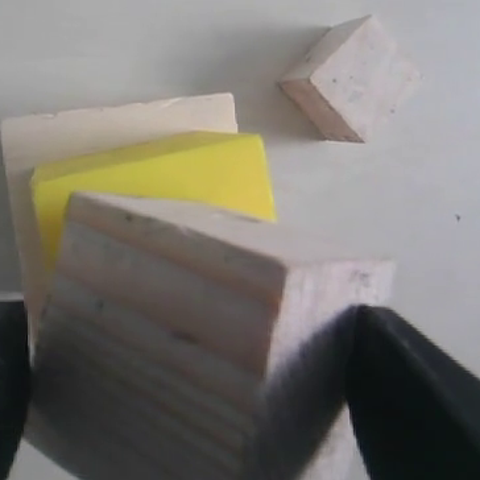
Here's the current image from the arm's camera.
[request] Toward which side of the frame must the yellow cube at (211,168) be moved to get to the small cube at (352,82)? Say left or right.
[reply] right
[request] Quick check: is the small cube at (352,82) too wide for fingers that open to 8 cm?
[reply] No.
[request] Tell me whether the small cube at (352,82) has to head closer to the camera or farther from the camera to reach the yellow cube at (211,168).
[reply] closer
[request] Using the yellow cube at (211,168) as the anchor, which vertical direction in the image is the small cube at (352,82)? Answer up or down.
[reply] up
